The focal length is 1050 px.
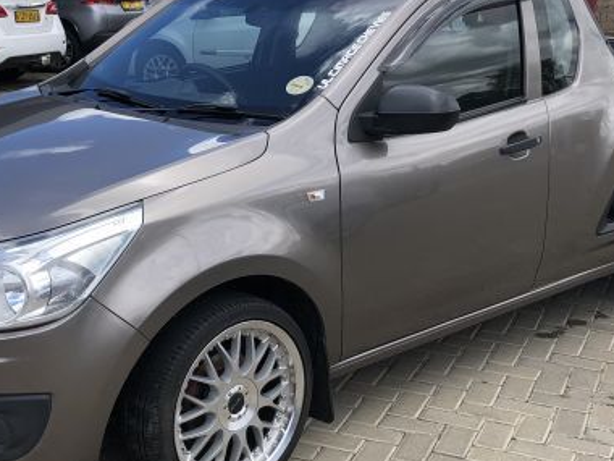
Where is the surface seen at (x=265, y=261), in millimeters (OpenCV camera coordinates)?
(-128, 94, 3249)

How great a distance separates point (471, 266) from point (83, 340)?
5.38 ft

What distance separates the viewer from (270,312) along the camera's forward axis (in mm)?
3318

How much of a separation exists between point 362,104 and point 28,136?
3.80ft

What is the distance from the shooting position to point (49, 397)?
9.63ft

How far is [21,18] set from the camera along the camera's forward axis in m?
11.8

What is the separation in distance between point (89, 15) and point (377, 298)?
10.7 metres

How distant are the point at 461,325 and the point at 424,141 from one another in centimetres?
78

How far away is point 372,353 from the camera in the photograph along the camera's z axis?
12.3ft

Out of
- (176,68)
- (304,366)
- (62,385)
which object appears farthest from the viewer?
(176,68)

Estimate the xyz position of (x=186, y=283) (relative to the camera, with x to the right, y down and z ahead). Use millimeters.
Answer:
(-350, 154, 3054)

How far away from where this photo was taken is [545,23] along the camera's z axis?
4.40 metres

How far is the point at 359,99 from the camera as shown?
3648 millimetres

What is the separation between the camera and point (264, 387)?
343 centimetres

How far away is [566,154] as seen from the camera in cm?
430

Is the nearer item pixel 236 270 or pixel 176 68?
pixel 236 270

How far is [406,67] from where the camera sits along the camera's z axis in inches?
151

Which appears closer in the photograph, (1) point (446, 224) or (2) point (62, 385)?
(2) point (62, 385)

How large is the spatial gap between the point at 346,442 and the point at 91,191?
4.55ft

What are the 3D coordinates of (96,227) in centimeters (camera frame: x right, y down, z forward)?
(-61, -1, 301)

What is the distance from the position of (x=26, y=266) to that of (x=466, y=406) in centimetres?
194

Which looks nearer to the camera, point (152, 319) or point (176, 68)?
point (152, 319)

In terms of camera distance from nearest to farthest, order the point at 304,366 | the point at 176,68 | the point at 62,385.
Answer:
the point at 62,385 → the point at 304,366 → the point at 176,68
